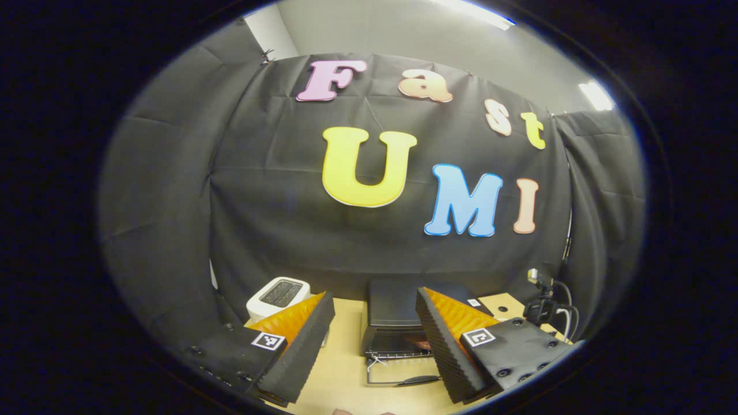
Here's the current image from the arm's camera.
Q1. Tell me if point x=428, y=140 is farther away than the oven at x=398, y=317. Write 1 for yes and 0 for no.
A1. 1

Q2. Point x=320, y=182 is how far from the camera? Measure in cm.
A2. 66 cm

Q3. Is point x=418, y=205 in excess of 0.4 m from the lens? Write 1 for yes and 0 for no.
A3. 1

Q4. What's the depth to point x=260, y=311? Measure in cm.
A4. 33 cm

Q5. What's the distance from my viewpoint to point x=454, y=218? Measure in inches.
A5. 27 in

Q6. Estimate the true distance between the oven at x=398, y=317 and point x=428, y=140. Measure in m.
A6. 0.70 m

